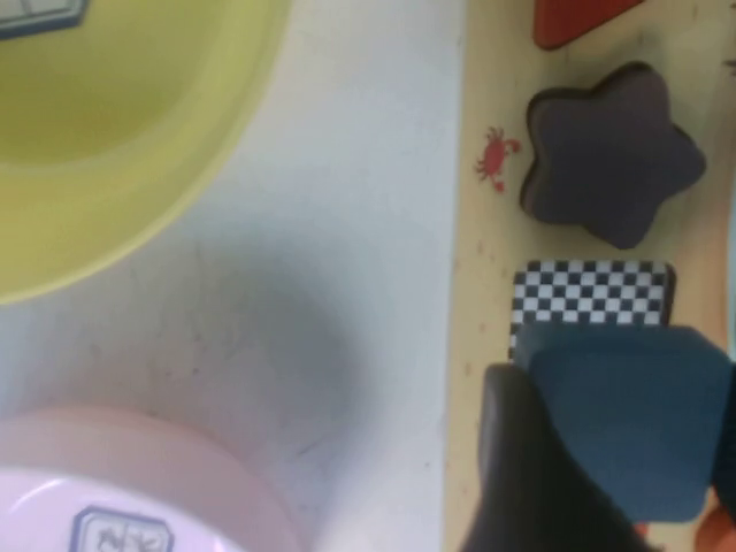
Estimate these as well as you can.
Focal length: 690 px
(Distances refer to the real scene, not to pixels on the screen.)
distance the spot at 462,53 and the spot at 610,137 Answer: Roughly 3.5cm
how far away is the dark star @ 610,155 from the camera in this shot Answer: Roughly 14.1cm
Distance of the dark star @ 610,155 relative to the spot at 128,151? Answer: Roughly 9.8cm
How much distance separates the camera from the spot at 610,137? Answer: Roughly 14.0cm
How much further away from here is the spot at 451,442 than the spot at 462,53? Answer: Roughly 2.8cm
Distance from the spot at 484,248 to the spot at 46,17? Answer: Roughly 10.3cm
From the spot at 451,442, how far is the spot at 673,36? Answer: Roughly 10.3cm
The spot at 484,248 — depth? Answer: Roughly 15.7cm
